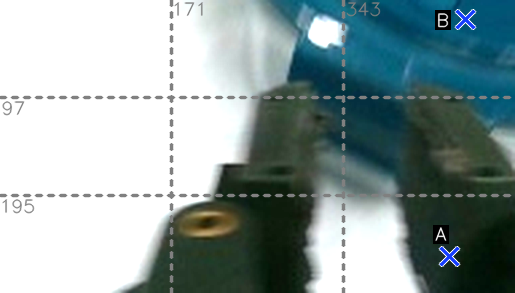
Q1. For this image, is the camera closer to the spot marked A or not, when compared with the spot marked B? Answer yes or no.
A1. Yes

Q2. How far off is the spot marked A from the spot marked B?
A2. 0.087m

